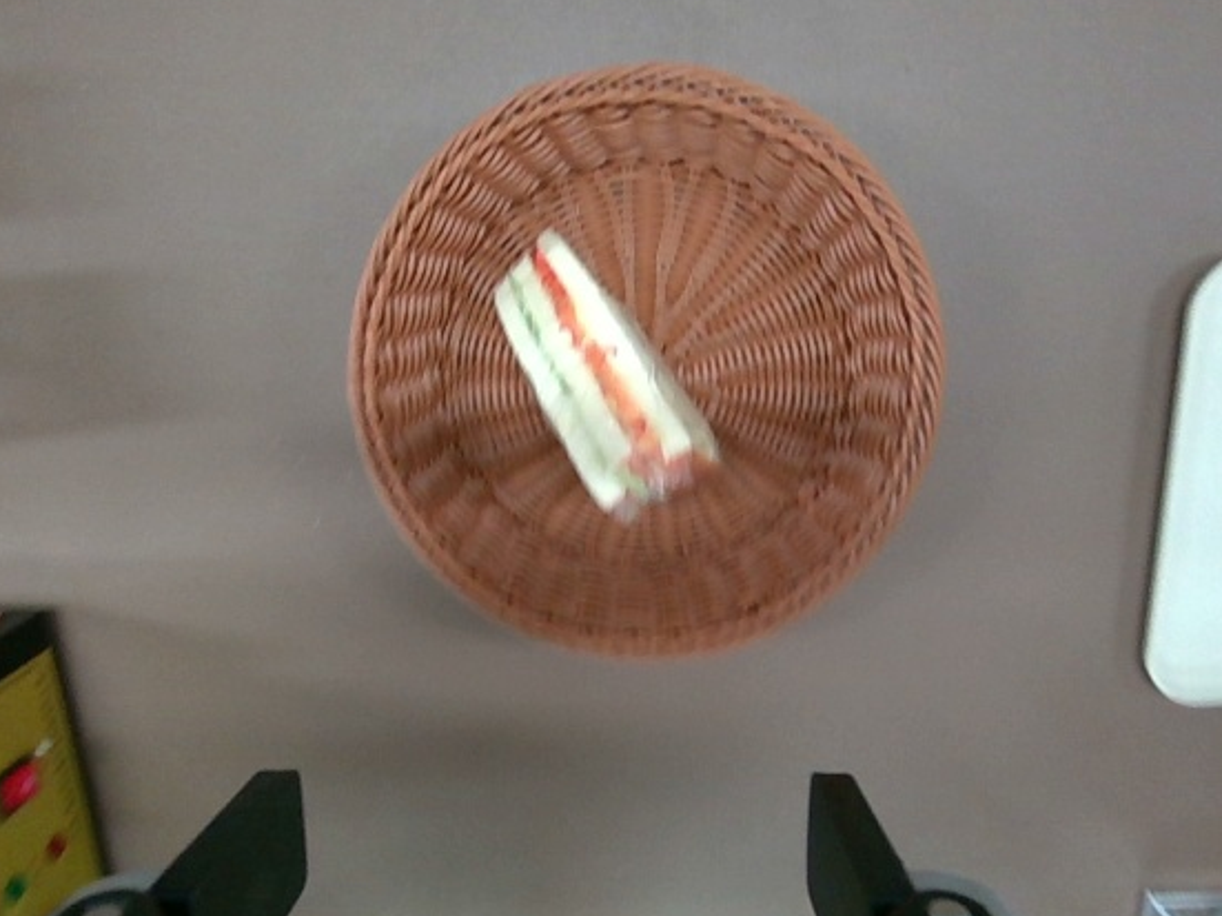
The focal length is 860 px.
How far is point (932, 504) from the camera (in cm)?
49.7
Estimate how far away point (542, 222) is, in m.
0.44
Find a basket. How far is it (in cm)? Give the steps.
Location: (446, 531)
Edges: (436, 572), (857, 151)
Apparent size = √((857 − 436)² + (572 − 151)²) = 595 px
Actual size ≈ 29.1 cm
Depth = focal length × actual size ÷ apparent size = 860 × 29.1 ÷ 595 = 42.1 cm
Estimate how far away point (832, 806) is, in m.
0.13
